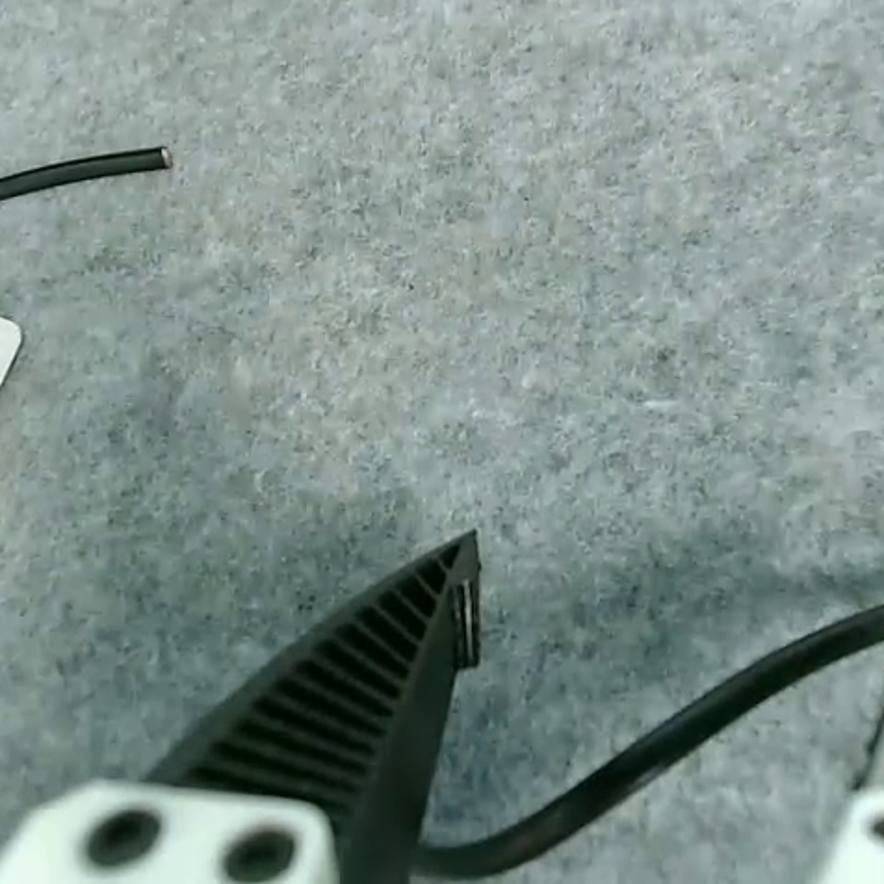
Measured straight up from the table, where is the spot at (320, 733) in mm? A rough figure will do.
65
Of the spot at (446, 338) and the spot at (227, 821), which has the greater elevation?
spot at (227, 821)
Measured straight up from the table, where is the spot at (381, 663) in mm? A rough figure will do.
53
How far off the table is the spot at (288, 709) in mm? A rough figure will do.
66
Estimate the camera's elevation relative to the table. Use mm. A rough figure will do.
154
